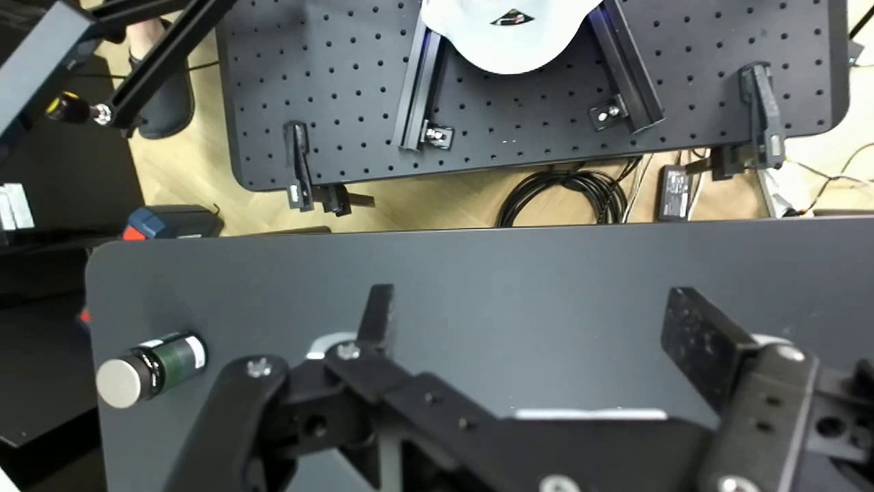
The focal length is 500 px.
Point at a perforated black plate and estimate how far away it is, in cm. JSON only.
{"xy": [314, 53], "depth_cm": 59.9}
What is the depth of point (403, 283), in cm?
61.0
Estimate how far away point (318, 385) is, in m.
0.111
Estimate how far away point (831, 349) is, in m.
0.525
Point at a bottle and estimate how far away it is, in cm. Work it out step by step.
Position in the image: (156, 364)
Opposite edges: (139, 344), (162, 393)
Size in pixels = √((162 − 139)² + (393 − 344)²) = 54 px
Actual size ≈ 6.2 cm
Depth = focal length × actual size / size in pixels = 500 × 6.2 / 54 = 57.4 cm
